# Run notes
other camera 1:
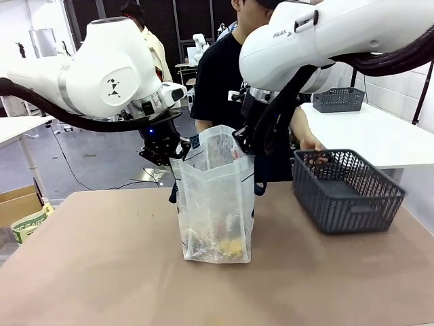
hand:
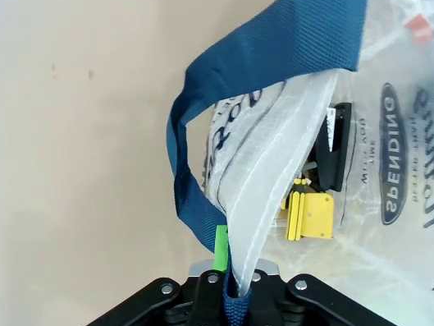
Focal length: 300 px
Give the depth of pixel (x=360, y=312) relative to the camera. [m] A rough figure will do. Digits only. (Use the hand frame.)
0.08
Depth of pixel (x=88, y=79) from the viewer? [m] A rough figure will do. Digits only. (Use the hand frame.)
0.36
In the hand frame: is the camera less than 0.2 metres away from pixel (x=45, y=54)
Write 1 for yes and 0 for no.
0
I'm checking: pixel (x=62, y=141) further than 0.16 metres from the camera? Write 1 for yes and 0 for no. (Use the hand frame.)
1
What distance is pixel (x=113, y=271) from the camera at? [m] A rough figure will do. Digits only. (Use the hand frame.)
0.39
